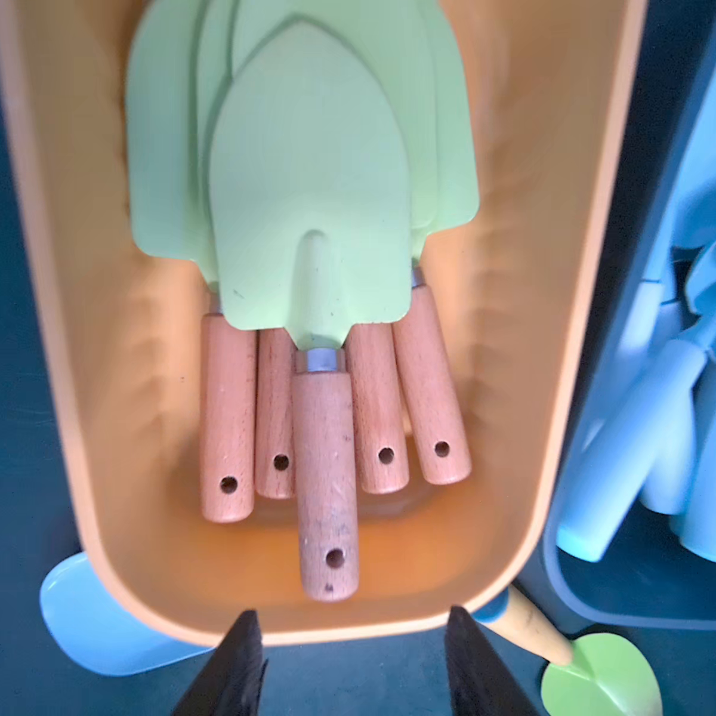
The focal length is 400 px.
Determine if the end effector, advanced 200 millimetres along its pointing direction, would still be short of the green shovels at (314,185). no
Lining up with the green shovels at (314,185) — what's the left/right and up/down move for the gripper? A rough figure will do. 14 millimetres left / 81 millimetres up
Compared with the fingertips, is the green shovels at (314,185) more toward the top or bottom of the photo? top
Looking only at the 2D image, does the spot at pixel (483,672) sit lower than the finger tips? yes
